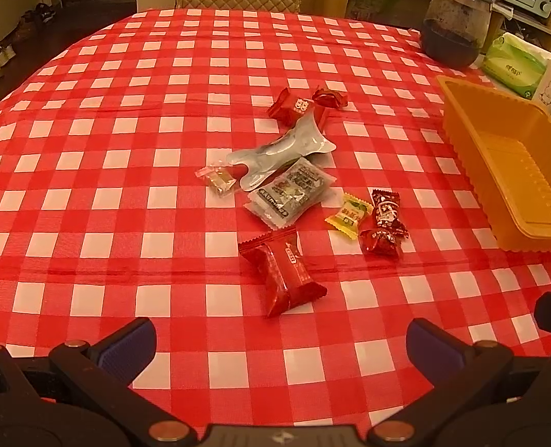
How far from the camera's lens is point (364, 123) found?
18.22 inches

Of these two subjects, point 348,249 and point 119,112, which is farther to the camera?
point 119,112

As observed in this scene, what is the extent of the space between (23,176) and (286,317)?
31.2 centimetres

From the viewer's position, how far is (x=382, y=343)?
28.2 cm

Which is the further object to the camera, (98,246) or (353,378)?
(98,246)

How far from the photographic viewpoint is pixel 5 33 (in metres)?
1.932

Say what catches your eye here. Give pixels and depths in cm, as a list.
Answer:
- yellow candy [347, 213]: 35.1 cm
- empty orange tray [531, 231]: 29.2 cm
- red packet [285, 274]: 28.4 cm

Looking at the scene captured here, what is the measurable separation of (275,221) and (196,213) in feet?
0.240

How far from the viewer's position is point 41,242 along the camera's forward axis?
301 mm

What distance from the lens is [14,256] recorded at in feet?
0.940

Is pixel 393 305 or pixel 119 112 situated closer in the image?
pixel 393 305

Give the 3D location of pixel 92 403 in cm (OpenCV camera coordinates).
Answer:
(-3.8, 3.8, 6.8)

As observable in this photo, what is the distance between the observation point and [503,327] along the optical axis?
11.83 inches

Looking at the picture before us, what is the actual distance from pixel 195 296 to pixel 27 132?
0.305 metres

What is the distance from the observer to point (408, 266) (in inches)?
13.11

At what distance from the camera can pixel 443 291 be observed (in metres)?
0.319

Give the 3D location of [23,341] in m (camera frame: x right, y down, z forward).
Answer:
(-0.196, 0.091, 0.242)

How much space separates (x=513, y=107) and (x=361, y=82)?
0.237 m
